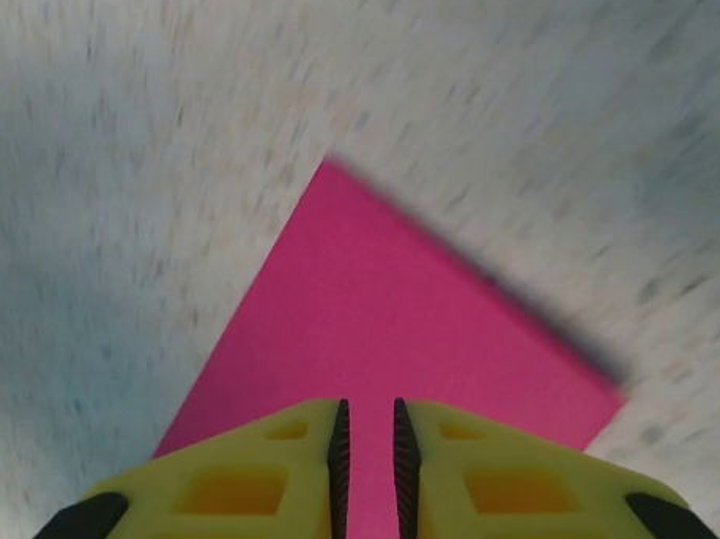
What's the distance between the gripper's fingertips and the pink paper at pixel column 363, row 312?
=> approximately 2.9 inches
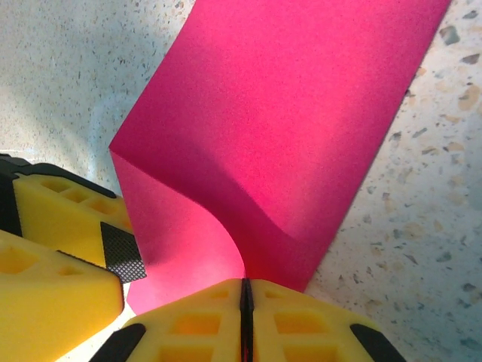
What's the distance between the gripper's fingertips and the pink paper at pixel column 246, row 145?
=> approximately 2.0 inches
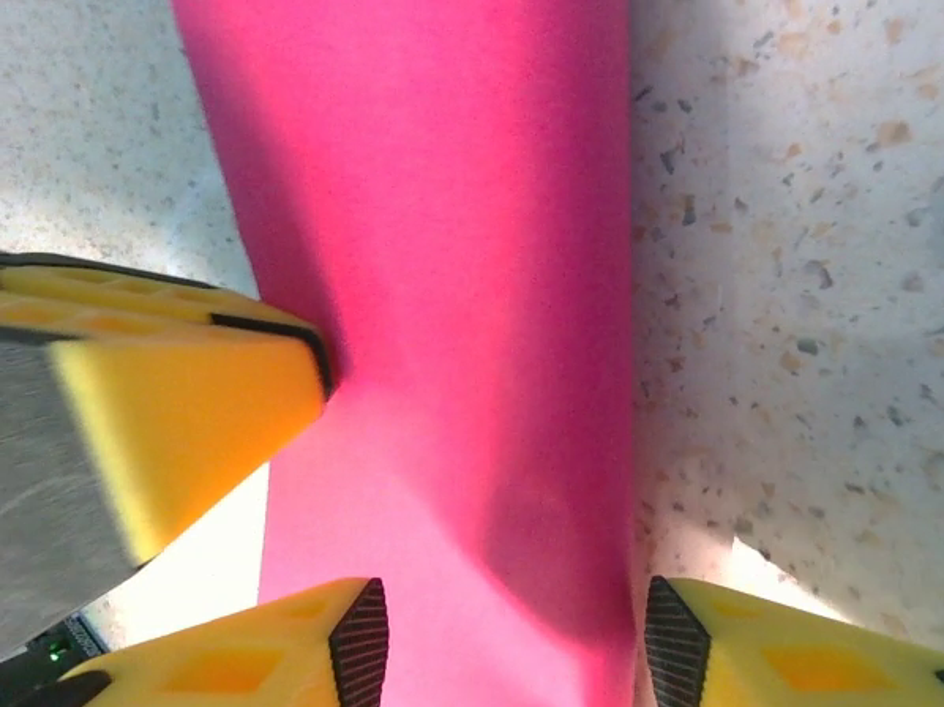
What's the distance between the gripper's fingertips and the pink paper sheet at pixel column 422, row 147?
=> approximately 2.9 inches
